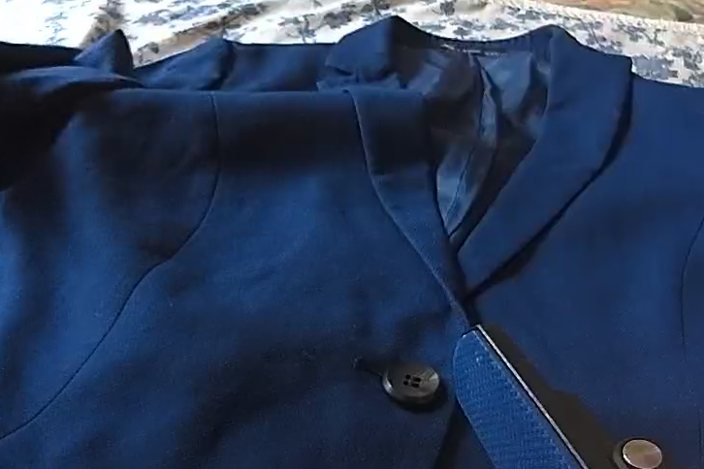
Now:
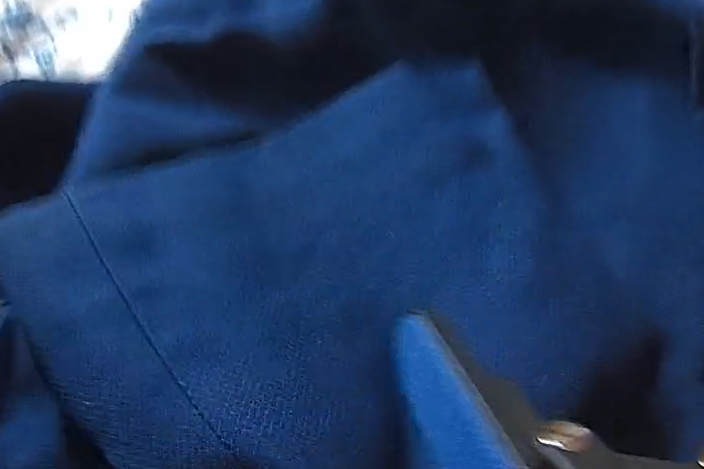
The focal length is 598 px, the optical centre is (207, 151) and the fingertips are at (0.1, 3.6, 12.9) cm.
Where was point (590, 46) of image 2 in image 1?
[259, 161]
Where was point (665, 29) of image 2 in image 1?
[339, 125]
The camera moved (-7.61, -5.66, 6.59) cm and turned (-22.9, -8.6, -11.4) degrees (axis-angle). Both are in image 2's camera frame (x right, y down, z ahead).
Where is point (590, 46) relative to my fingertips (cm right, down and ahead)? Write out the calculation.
Match in image 1: (259, 161)
Lens distortion: too large to triangulate
Depth by eye ≈ 20.2 cm
Right of the camera ≈ 15.4 cm
Down from the camera ≈ -4.2 cm
Offset = (right, down, depth) − fingertips = (15.4, -4.2, 20.2) − (0.1, 3.6, 12.9) = (15.3, -7.8, 7.3) cm
Between the fingers? no
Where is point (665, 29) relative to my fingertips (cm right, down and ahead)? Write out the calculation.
Match in image 1: (339, 125)
Lens distortion: too large to triangulate
Depth by eye ≈ 19.9 cm
Right of the camera ≈ 19.9 cm
Down from the camera ≈ -5.3 cm
Offset = (right, down, depth) − fingertips = (19.9, -5.3, 19.9) − (0.1, 3.6, 12.9) = (19.8, -8.9, 7.0) cm
Between the fingers? no
